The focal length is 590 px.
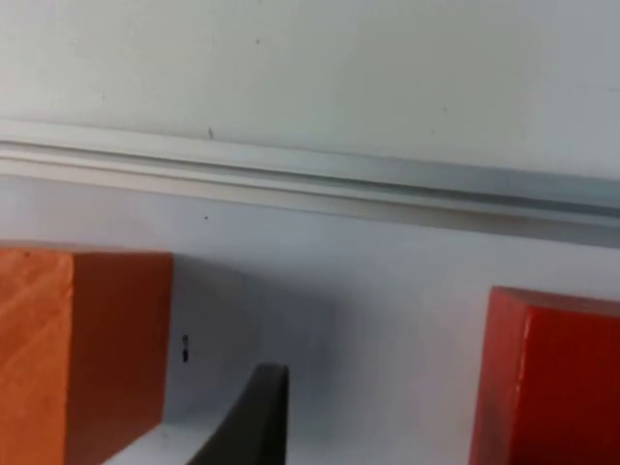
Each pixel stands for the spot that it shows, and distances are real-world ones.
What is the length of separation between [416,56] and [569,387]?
0.10 meters

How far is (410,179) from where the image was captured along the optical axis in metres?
0.16

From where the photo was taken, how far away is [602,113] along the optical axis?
0.503ft

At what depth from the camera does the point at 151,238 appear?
0.563ft

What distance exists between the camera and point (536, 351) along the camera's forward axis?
10.2 cm

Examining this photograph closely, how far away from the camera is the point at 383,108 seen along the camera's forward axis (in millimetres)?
163

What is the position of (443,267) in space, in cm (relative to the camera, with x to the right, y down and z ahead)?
(3.6, 0.5, 15.7)

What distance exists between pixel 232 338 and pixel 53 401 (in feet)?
0.19

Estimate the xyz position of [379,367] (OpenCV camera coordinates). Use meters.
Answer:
(0.019, 0.032, 0.160)

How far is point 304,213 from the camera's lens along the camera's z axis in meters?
0.16

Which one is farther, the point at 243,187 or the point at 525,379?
the point at 243,187

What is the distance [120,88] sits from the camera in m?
0.18

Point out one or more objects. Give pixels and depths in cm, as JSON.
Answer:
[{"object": "whiteboard", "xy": [338, 292], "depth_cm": 16.2}, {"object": "orange cube", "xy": [81, 354], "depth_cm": 12.1}, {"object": "red cube", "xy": [552, 379], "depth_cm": 10.1}]

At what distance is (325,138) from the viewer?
0.16m

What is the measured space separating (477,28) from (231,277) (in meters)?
0.10

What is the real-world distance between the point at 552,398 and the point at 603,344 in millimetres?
12

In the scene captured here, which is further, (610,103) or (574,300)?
(610,103)

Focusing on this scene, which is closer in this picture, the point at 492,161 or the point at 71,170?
the point at 492,161
